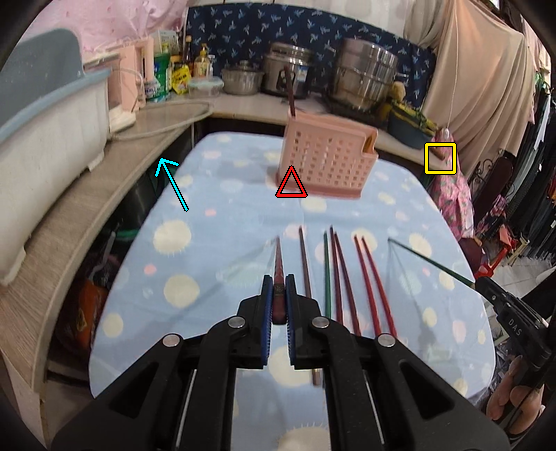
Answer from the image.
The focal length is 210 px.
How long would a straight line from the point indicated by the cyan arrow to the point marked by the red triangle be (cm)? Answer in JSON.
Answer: {"value_cm": 54.6}
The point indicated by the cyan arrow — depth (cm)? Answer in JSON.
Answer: {"value_cm": 66.8}
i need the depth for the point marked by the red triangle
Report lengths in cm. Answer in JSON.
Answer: {"value_cm": 40.5}
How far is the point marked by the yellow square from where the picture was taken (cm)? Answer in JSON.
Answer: {"value_cm": 79.2}
